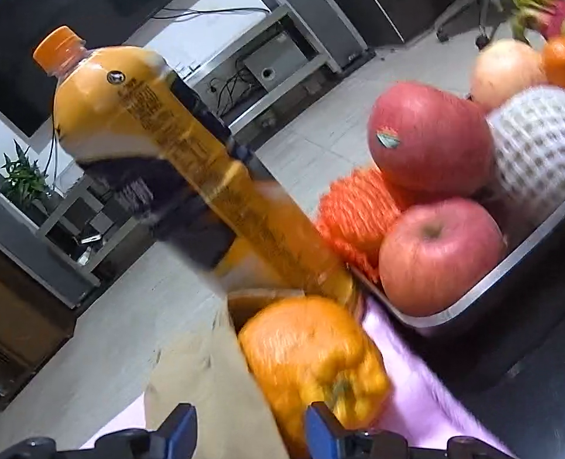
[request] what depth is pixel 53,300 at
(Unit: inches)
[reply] approx. 82.9 inches
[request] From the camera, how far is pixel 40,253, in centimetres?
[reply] approx. 201.9 centimetres
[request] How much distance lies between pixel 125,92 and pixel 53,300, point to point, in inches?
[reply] approx. 88.1 inches
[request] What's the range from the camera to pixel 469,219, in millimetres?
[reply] approx. 267 millimetres
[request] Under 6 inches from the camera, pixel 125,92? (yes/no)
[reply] no
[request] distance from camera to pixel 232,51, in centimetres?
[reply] approx. 198.3 centimetres
